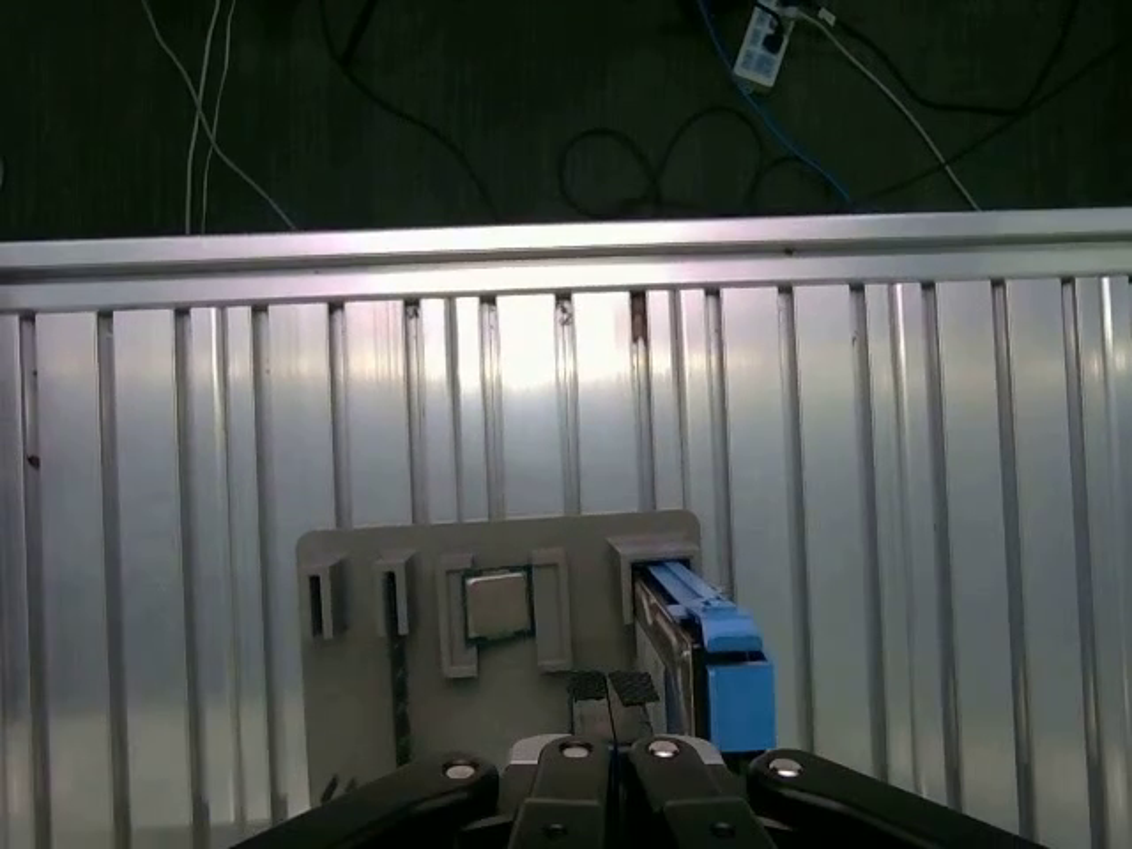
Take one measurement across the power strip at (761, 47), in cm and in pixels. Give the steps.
Real size ~ 7.4 cm
Edges: (744, 42), (784, 55)
Size in the image = sqrt((784 - 744)**2 + (55 - 42)**2) = 42 px
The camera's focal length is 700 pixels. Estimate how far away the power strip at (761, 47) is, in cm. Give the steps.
Depth = focal length * real size / size in the image = 700 * 7.4 / 42 = 123.3 cm
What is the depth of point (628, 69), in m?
1.216
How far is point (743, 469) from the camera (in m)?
0.375
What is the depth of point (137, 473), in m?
0.362
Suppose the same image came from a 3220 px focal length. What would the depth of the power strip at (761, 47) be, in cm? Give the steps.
Depth = focal length * real size / size in the image = 3220 * 7.4 / 42 = 567.3 cm
